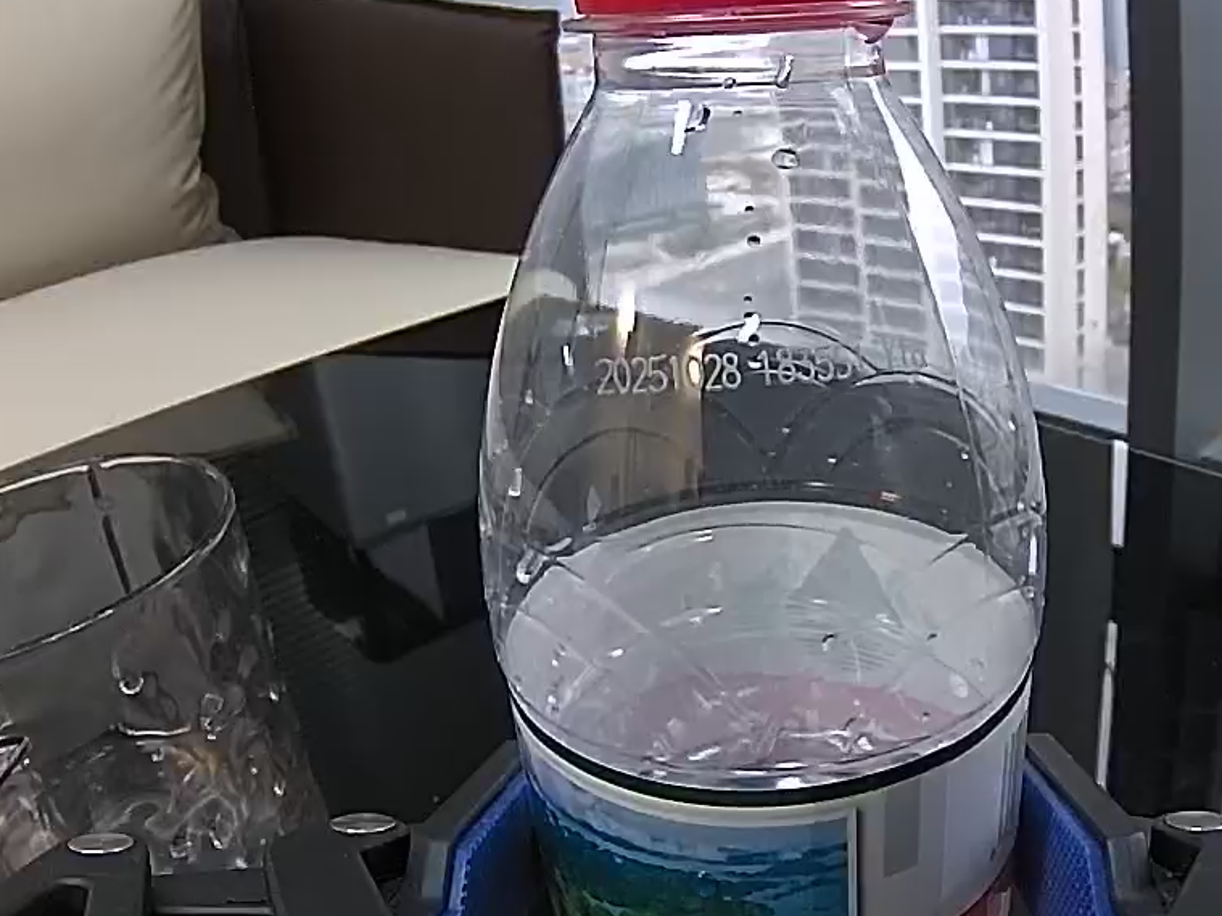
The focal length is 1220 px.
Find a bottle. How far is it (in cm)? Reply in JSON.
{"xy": [763, 495], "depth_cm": 10.1}
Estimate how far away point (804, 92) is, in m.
0.10
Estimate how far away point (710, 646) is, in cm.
10.4
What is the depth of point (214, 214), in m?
1.32
